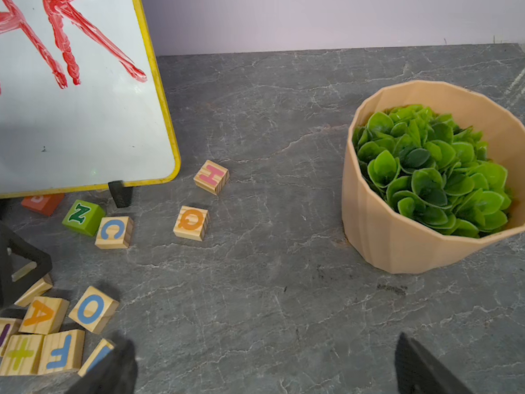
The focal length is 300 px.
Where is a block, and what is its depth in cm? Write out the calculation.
Pixel: (43, 314)
Endpoints: (27, 309), (61, 323)
Span in the image = sqrt((61 - 27)^2 + (323 - 309)^2) = 37 px
Physical span ≈ 3.4 cm
Distance = focal length * physical span / span in the image = 300 * 3.4 / 37 = 27.6 cm
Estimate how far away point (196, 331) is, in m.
0.280
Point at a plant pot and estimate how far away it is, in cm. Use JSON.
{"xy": [436, 224], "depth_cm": 19.9}
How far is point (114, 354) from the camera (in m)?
0.086
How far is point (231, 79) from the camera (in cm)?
45.4
